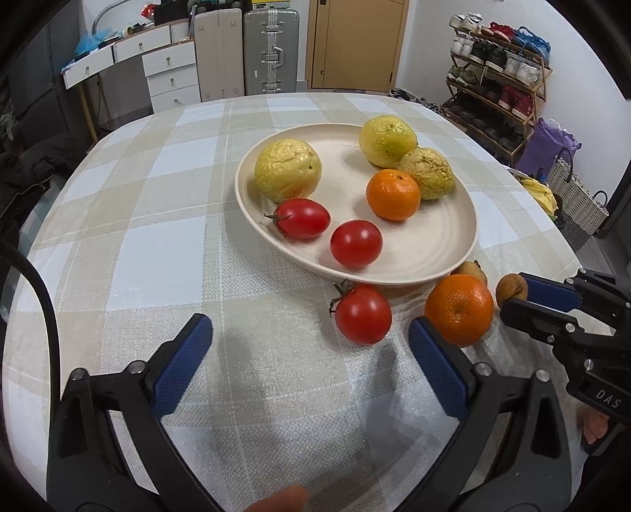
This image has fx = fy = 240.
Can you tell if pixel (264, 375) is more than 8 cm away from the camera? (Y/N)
Y.
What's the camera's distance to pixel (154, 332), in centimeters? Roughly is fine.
The camera sees pixel (154, 332) at a depth of 15 cm.
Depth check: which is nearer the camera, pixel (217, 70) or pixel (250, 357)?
Comparing pixel (217, 70) with pixel (250, 357), the nearer to the camera is pixel (250, 357).
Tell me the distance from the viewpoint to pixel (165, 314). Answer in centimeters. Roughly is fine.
The range from the camera to pixel (165, 314) is 16 cm.
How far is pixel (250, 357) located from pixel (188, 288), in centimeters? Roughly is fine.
The Euclidean distance from pixel (250, 357) to pixel (188, 288) measures 8 cm.
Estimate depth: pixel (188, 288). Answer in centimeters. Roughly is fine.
From where the picture was taken, pixel (188, 288) is about 18 cm away.
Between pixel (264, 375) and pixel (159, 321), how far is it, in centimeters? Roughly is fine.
The distance separating pixel (159, 321) and pixel (264, 375) is roughly 9 cm.
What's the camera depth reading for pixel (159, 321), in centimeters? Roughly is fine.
Pixel (159, 321) sits 16 cm from the camera.
